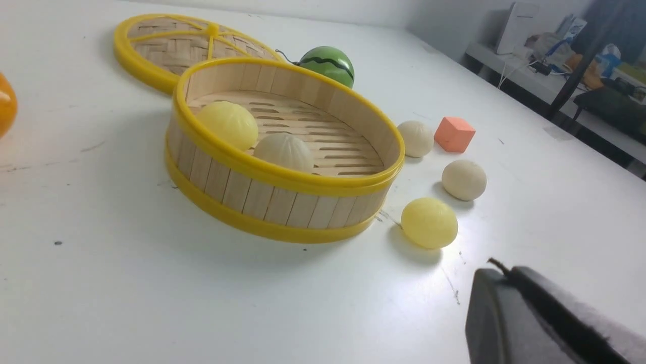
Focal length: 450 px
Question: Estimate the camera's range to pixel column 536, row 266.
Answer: 468 millimetres

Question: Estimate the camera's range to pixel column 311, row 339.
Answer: 308 millimetres

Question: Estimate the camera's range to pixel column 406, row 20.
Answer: 1122 millimetres

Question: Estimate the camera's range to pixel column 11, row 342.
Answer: 246 millimetres

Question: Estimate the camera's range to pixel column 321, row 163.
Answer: 438 millimetres

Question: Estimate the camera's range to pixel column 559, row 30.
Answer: 1359 millimetres

